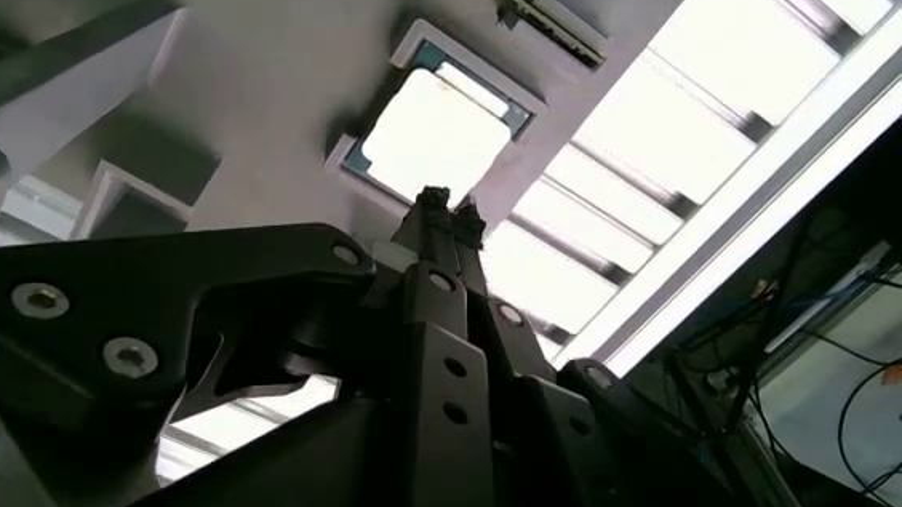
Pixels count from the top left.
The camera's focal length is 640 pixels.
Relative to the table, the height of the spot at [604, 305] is 0.0 inches.
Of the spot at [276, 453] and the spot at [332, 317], the spot at [276, 453] is higher.
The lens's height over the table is 9.2 inches.
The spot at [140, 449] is 7.2 inches above the table.
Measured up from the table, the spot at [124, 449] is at 7.3 inches.
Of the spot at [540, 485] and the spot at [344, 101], the spot at [344, 101] is lower.
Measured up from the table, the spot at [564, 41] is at 1.0 inches.
